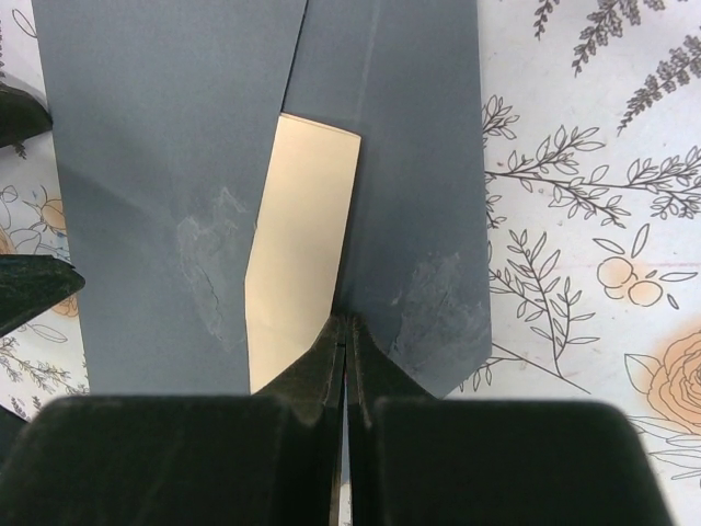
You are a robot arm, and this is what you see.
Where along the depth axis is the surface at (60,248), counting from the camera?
I'd say 17.9 cm.
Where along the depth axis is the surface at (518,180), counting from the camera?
I'd say 11.7 cm.
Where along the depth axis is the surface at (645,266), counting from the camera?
I'd say 11.7 cm.
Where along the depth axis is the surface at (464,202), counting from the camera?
I'd say 12.3 cm.
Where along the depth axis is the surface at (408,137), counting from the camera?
I'd say 11.8 cm.
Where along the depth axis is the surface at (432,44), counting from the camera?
I'd say 10.7 cm.
